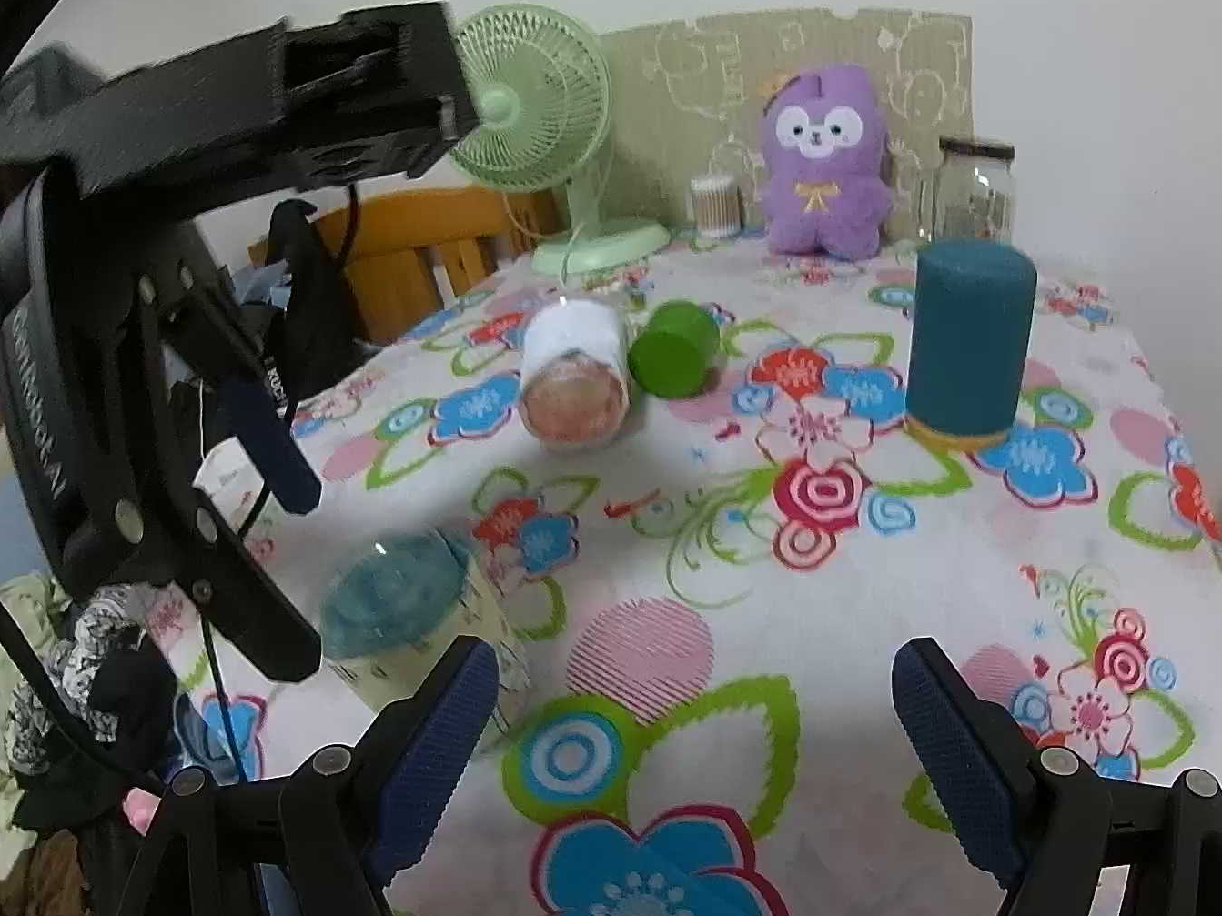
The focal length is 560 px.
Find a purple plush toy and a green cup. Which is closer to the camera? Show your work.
Purple plush toy: at (826, 198), depth ~ 49.5 cm
Green cup: at (670, 358), depth ~ 33.5 cm
Comparison: 33.5 < 49.5
Closer: green cup
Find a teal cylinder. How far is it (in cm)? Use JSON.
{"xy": [973, 289], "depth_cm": 22.5}
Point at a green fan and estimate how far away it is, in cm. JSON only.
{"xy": [539, 79], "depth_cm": 41.3}
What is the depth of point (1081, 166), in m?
0.430
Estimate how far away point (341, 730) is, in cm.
19.6
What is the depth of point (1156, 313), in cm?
48.3
